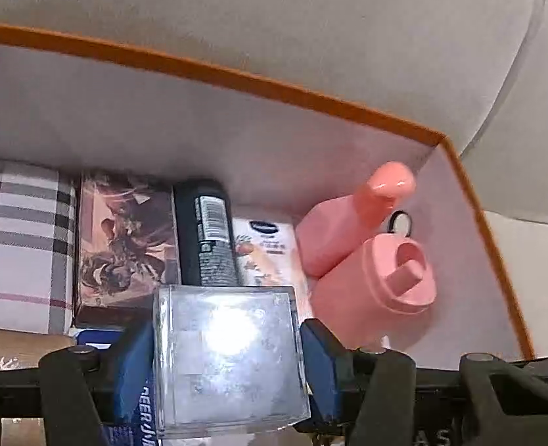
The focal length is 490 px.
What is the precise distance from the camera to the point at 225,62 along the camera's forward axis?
345 millimetres

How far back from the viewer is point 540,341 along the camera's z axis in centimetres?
45.0

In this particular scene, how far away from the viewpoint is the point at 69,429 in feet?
0.225

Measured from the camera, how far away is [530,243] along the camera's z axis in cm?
55.5

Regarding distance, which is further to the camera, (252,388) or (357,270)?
(357,270)

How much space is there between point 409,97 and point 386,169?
17.9 centimetres

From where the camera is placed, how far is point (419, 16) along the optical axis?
37.4 cm

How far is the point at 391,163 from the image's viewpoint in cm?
27.5

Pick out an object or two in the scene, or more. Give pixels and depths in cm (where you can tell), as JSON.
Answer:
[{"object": "clear plastic case", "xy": [230, 359]}, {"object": "dark picture box", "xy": [125, 247], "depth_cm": 24.7}, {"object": "orange box", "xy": [204, 70], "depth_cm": 22.3}, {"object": "plaid case", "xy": [16, 247], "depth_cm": 21.9}]

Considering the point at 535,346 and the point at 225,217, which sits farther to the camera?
the point at 535,346

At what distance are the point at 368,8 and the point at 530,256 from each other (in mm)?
362

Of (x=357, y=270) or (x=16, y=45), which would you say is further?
(x=357, y=270)

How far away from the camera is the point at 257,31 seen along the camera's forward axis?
339 mm

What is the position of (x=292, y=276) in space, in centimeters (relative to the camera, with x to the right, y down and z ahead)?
(1.1, 3.2, 28.9)

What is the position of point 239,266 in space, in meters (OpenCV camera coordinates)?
(-0.019, 0.025, 0.276)

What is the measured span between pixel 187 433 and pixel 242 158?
0.613 ft

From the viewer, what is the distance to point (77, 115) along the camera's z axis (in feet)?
0.752

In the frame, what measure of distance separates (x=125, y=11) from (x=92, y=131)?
0.364ft
